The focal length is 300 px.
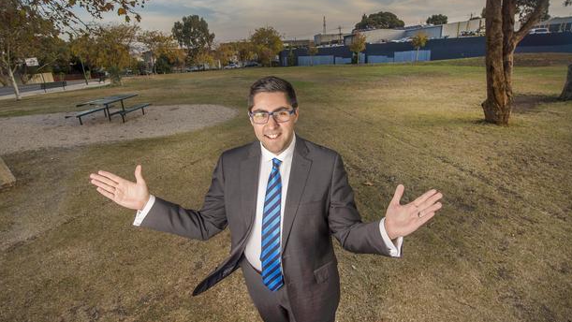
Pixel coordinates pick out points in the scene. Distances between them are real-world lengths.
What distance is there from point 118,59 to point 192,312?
37.5 metres

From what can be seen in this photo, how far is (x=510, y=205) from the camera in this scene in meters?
5.13

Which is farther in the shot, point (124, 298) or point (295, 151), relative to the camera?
point (124, 298)

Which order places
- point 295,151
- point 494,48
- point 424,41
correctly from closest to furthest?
point 295,151 < point 494,48 < point 424,41

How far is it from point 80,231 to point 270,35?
2584 inches

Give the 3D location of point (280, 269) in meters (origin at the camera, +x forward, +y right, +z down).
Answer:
(2.09, -0.04, 0.75)

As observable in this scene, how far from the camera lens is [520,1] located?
2673 inches

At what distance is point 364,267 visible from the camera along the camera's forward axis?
12.8 ft

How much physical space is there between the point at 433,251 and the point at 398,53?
53935 millimetres

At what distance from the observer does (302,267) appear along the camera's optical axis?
2.06 metres

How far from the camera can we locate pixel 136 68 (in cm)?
5765

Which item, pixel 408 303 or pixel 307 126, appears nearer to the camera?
pixel 408 303

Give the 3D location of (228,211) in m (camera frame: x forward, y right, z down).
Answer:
(2.20, -0.42, 0.37)

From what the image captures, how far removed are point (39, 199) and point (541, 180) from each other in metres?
10.2

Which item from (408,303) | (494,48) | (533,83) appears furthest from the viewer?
(533,83)

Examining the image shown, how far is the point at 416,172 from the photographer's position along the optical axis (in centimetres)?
656

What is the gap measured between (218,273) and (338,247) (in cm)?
257

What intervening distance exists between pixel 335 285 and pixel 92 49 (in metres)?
7.07

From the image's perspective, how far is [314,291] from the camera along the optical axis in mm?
2118

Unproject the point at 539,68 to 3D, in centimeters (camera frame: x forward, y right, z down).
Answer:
(2638, 2236, -812)

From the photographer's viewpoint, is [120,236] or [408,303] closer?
[408,303]

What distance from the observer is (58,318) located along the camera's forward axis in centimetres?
337

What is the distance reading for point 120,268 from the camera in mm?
4130
